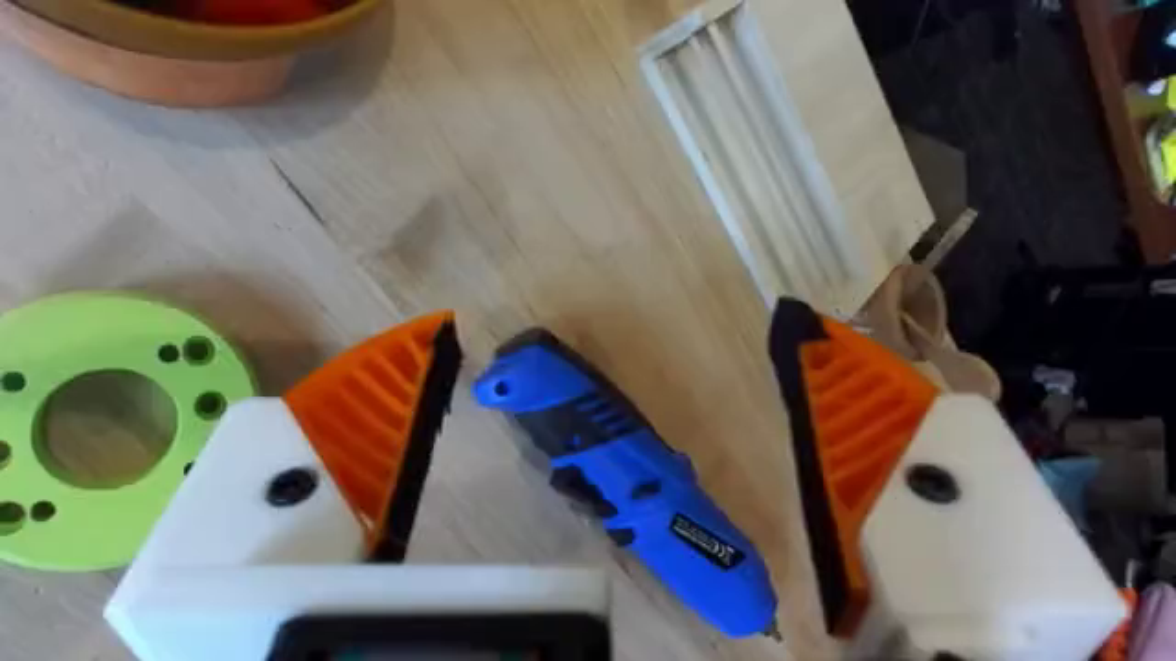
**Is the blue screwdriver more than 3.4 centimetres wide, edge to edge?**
yes

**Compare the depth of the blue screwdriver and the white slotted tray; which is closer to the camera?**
blue screwdriver

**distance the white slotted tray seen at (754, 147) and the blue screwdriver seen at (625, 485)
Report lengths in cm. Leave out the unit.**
20.1

